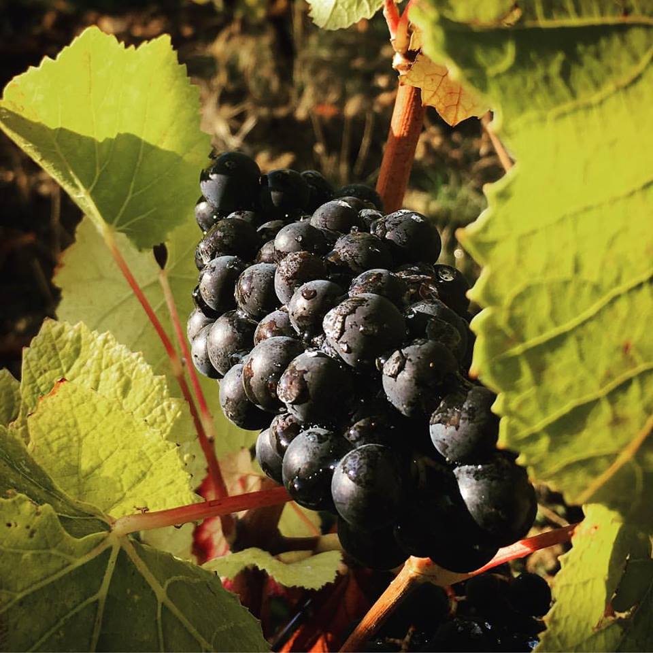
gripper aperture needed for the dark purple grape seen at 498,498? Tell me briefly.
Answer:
Roughly 0.5 inches.
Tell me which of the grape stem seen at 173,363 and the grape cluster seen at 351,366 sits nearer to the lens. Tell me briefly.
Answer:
The grape cluster, by the look of it.
